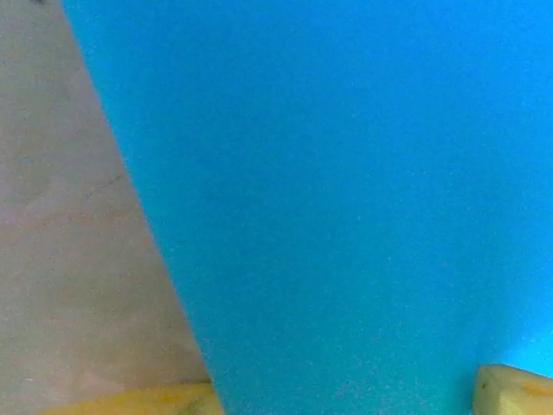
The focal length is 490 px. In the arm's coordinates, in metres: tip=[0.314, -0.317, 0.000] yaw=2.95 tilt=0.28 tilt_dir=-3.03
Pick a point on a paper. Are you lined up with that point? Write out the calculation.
Paper: at (390, 157)
Where the gripper would land: (346, 358)
Error right in the picture ~ 0.002 m
Error up in the picture ~ 0.046 m
Picture right, in the arm's axes = (cos(yaw), sin(yaw)) = (cos(2.95), sin(2.95)) = (-0.982, 0.190)
Picture up, in the arm's axes = (-sin(yaw), cos(yaw)) = (-0.190, -0.982)
Move = error right * picture right + error up * picture up = 0.002 * (-0.982, 0.190) + 0.046 * (-0.190, -0.982) = (-0.011, -0.045) m
Target = tip + move = (0.314, -0.317) + (-0.011, -0.045) = (0.303, -0.362) m
Length of the move = sqrt((-0.011)**2 + (-0.045)**2) = 0.046 m
Lined up (within 0.02 m)? 0.046 >= 0.02, so no
